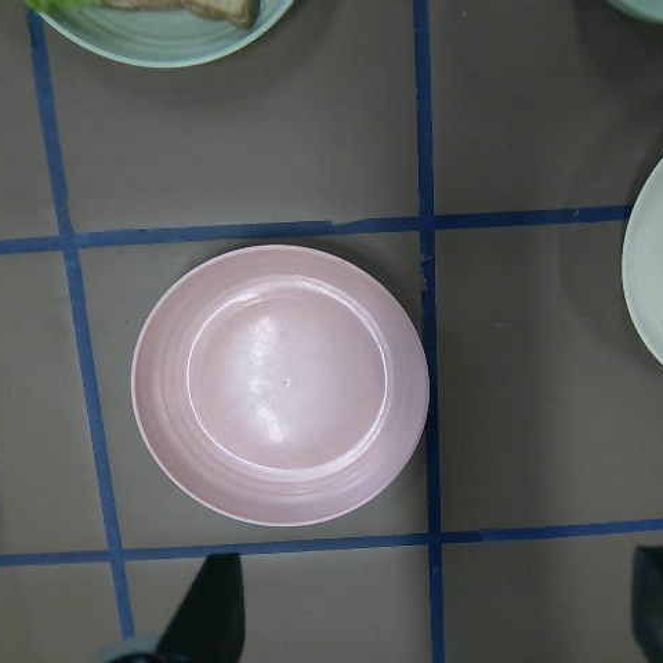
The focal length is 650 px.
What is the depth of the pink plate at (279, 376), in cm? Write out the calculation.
Physical size ~ 20.9 cm
Opposite edges: (131, 386), (427, 386)
Size in pixels = 427 - 131 = 296 px
Depth = focal length * physical size / size in pixels = 650 * 20.9 / 296 = 45.9 cm
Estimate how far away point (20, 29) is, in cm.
40.1
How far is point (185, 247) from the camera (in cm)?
44.3
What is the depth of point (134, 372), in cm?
44.5
